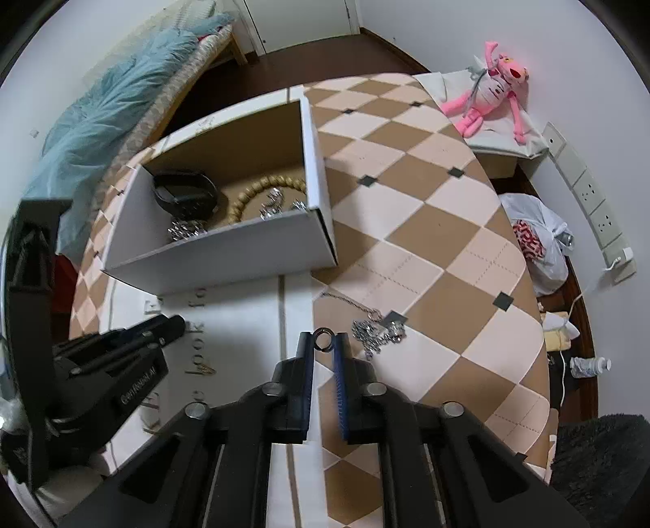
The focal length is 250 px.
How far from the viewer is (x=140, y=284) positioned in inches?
6.79

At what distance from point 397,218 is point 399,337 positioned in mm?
90

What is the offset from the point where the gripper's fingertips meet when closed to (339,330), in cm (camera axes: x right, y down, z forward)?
(1.0, 0.0, 3.4)

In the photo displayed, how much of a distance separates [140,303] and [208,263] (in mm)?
129

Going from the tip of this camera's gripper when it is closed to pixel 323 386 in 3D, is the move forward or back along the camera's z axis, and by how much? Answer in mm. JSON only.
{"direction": "forward", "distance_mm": 22}

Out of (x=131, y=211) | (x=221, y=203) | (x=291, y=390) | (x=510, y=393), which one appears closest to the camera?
(x=291, y=390)

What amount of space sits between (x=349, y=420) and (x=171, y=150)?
0.250 metres

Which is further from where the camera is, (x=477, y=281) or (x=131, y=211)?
(x=131, y=211)

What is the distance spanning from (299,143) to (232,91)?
1669 mm

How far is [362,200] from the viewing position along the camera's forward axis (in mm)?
196

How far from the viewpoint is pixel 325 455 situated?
0.134 meters

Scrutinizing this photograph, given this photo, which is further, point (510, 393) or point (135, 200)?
point (135, 200)

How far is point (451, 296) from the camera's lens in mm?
155

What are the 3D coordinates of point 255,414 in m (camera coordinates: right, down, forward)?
(-0.020, 0.040, 0.063)

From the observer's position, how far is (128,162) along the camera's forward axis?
1.141 ft

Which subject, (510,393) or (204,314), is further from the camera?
(204,314)

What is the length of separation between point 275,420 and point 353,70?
1617mm

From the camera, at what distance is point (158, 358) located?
116 mm

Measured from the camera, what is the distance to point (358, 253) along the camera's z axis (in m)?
0.180

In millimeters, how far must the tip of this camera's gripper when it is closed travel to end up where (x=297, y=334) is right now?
43

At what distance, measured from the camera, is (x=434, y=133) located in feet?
0.695

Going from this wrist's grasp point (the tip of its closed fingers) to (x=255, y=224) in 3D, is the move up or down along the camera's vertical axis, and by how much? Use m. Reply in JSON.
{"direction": "up", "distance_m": 0.062}

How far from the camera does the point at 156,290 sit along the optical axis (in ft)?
0.627

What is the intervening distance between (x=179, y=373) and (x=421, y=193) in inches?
9.92

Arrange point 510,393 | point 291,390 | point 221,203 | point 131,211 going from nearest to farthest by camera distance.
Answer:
1. point 291,390
2. point 510,393
3. point 131,211
4. point 221,203

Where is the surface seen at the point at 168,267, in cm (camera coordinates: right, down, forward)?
(-10.9, -0.6, 15.2)

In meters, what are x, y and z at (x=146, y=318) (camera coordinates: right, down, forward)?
(-0.175, 0.042, 0.200)
